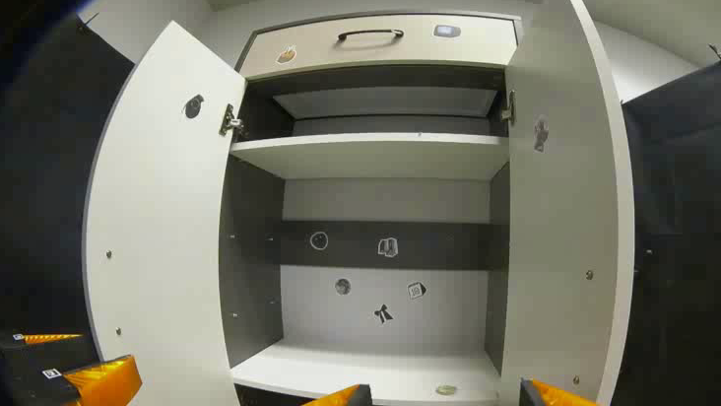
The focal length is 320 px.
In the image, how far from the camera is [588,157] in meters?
0.197

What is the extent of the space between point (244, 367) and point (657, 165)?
140.2 cm

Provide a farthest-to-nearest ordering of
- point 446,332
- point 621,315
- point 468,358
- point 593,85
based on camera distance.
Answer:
point 446,332, point 468,358, point 593,85, point 621,315

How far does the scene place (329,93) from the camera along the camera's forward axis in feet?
2.035

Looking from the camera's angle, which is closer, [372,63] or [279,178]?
[372,63]

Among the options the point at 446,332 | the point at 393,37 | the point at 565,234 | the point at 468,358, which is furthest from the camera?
the point at 446,332

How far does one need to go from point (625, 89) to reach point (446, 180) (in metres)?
1.238

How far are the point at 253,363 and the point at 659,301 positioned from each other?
1.216 m

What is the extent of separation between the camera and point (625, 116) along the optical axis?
94.6 centimetres

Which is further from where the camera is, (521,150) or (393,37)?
(393,37)

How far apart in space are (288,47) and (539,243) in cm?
53.3

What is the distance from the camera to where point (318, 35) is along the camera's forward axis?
49.5cm

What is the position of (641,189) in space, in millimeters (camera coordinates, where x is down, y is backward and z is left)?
(-106, -827, -1016)

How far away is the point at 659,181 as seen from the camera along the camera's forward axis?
28.80 inches

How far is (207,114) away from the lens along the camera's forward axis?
41.3cm

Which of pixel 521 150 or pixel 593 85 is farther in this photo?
pixel 521 150

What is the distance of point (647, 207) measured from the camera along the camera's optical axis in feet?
2.580

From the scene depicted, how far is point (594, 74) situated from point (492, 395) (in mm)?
506

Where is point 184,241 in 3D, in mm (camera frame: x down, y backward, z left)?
(48, -389, 249)

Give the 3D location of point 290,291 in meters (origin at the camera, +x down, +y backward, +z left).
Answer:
(0.240, -0.751, 0.185)

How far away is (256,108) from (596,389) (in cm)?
67.4

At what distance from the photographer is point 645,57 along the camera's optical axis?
3.494ft

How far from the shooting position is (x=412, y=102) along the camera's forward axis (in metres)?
0.661
